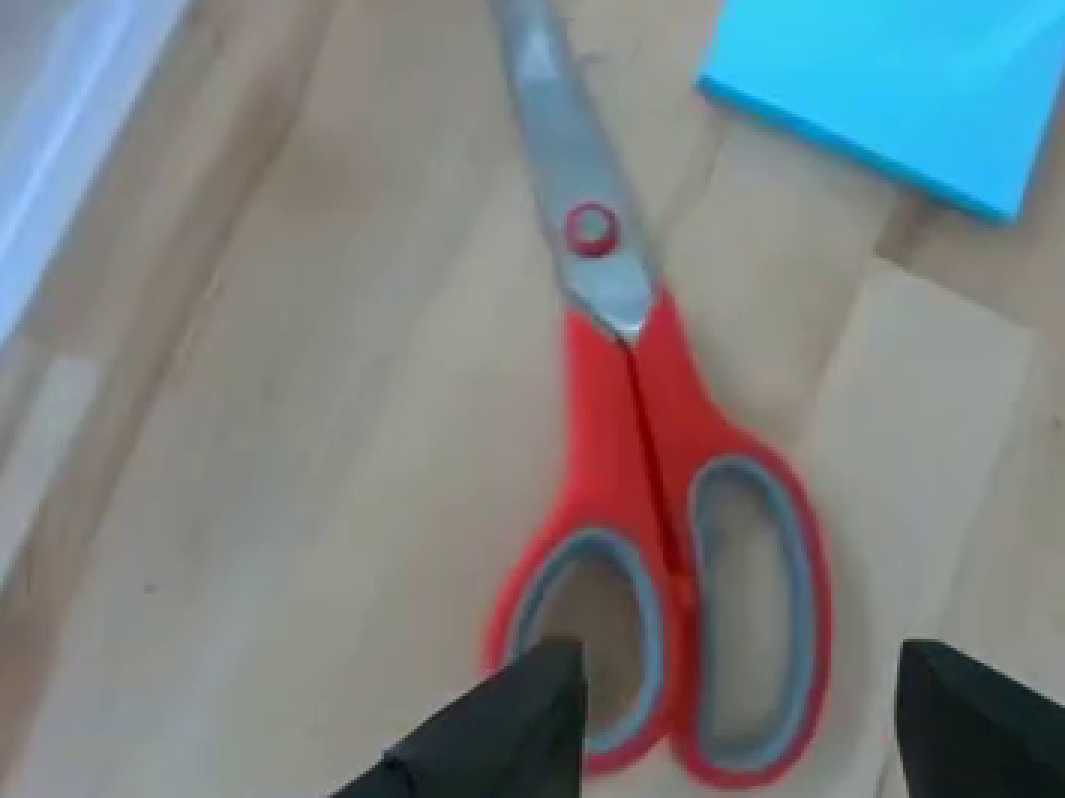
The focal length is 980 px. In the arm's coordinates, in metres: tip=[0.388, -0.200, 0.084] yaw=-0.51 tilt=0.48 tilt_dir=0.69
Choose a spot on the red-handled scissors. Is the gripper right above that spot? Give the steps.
Red-handled scissors: pixel (652, 436)
Going straight down, the gripper lands at: (646, 657)
Offset right in the image ≈ 0.001 m
Offset up in the image ≈ 0.043 m
Image right, in the arm's axes = (cos(yaw), sin(yaw)) = (cos(-0.51), sin(-0.51)) = (0.873, -0.488)
Image up, in the arm's axes = (-sin(yaw), cos(yaw)) = (0.488, 0.873)
Move = offset right × image right + offset up × image up = 0.001 × (0.873, -0.488) + 0.043 × (0.488, 0.873) = (0.022, 0.037) m
New position = tip + move = (0.388, -0.200) + (0.022, 0.037) = (0.410, -0.163) m
Length of the move = √(0.022² + 0.037²) = 0.043 m
Lined up (within 0.02 m)? 0.043 ≥ 0.02, so no
